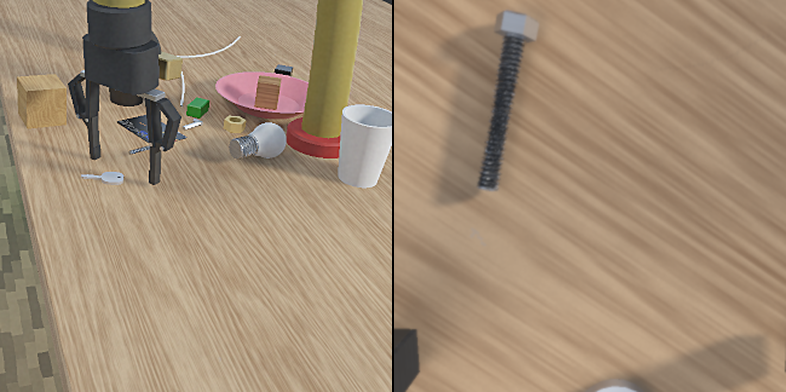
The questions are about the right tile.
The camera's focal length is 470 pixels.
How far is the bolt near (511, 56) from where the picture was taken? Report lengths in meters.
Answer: It's 0.10 m away.
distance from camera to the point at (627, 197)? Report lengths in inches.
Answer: I'd say 4 in.
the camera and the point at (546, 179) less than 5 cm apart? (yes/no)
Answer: no
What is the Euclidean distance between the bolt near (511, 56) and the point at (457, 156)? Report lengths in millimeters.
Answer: About 25 mm, straight-line.
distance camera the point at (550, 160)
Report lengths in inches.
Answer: Looks like 4 in.
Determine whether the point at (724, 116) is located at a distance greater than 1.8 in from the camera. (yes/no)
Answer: yes
